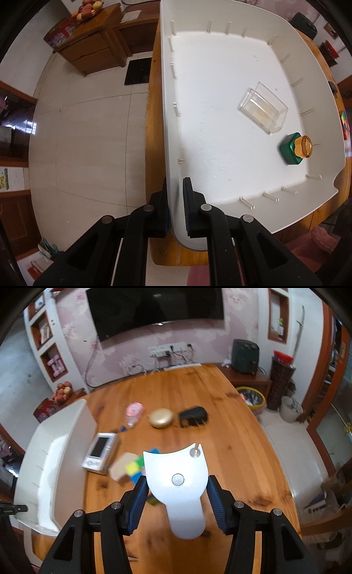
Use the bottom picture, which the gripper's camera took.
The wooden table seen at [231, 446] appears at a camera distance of 246 millimeters.
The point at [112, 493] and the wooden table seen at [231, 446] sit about 241 millimeters from each other.
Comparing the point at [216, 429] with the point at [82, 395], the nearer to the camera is the point at [216, 429].
